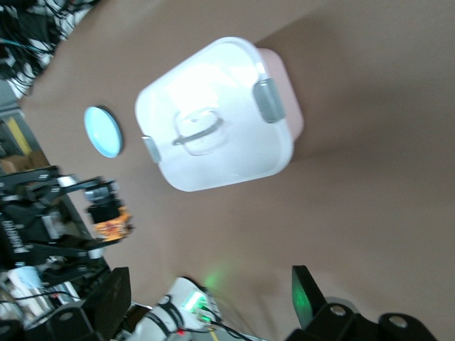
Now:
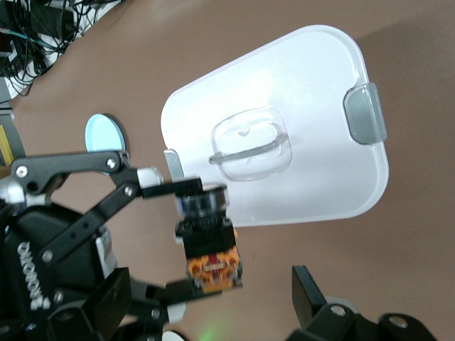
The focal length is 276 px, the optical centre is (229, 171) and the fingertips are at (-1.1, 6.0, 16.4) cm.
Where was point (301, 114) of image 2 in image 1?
[228, 103]
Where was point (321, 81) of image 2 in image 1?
[236, 79]
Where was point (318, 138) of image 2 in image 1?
[242, 120]
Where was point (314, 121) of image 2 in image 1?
[237, 109]
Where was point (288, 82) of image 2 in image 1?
[216, 81]
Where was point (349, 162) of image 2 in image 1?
[263, 136]
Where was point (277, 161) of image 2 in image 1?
[221, 139]
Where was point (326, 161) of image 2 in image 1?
[250, 137]
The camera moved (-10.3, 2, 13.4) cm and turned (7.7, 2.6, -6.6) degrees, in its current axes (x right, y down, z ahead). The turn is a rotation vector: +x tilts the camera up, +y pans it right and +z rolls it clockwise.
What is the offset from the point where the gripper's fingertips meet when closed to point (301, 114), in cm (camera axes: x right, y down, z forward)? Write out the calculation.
Match in image 1: (228, 103)
Lens distortion: small
Without the rotation = (228, 103) rotated by (-7.7, -2.6, 6.6) degrees = (221, 141)
Shift in x = 221 − 301 = -80 px
Pixels from centre = 221 − 229 = -8 px
Depth = (focal length × move right − pixels from centre × move ahead) ÷ shift = (276 × (-10.3) − (-8) × 13.4) ÷ (-80) = (-2842.8 − (-107.2)) ÷ (-80) = -2735.6 ÷ (-80) = 34.2 cm
Right of the camera ≈ 8.9 cm
Down from the camera ≈ -7.2 cm
From the fingertips = (right, down, depth) − fingertips = (8.9, -7.2, 34.2) − (-1.1, 6.0, 16.4) = (10.0, -13.2, 17.8) cm
Would closing now pinch that exact spot? no
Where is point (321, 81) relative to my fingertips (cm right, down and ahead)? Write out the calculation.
Match in image 1: (236, 79)
Lens distortion: small
Without the rotation = (236, 79) rotated by (-7.7, -2.6, 6.6) degrees = (232, 119)
Shift in x = 232 − 321 = -89 px
Pixels from centre = 232 − 229 = 3 px
Depth = (focal length × move right − pixels from centre × move ahead) ÷ shift = (276 × (-10.3) − 3 × 13.4) ÷ (-89) = (-2842.8 − 40.2) ÷ (-89) = -2883 ÷ (-89) = 32.4 cm
Right of the camera ≈ 11.0 cm
Down from the camera ≈ -10.7 cm
From the fingertips = (right, down, depth) − fingertips = (11.0, -10.7, 32.4) − (-1.1, 6.0, 16.4) = (12.1, -16.7, 16.0) cm
Would closing now pinch that exact spot? no
